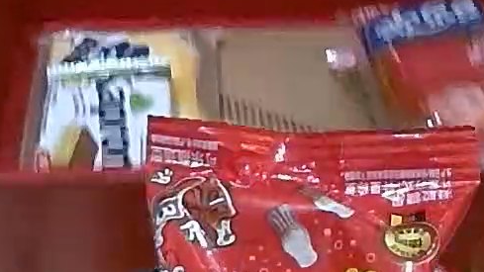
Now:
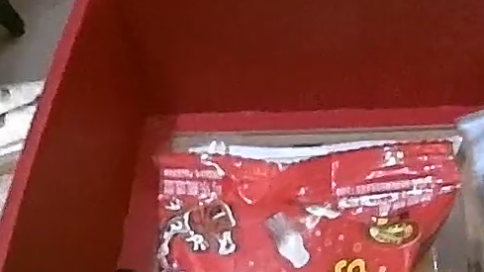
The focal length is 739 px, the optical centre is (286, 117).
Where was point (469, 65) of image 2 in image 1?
out of view
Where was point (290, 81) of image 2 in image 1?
out of view
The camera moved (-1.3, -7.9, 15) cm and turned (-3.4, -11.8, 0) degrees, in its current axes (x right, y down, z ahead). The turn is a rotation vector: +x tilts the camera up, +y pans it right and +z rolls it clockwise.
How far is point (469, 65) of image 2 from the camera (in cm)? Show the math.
Same point in image 1: out of view, so can't triangulate
Estimated depth ≈ 25.6 cm
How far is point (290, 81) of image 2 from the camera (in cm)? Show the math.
Same point in image 1: out of view, so can't triangulate
Estimated depth ≈ 26.4 cm
